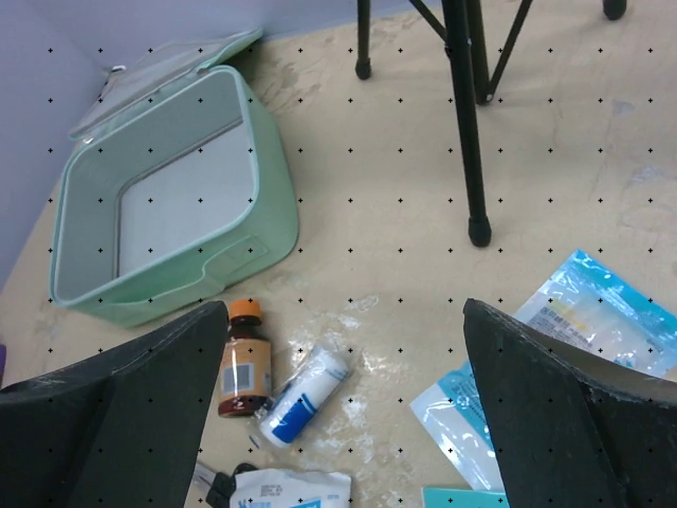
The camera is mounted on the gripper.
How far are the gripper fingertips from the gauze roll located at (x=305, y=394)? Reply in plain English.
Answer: Looks like 19.9 centimetres.
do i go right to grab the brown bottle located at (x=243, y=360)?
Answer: No.
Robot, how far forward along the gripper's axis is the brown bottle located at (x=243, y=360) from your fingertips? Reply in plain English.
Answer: Still 7.5 centimetres.
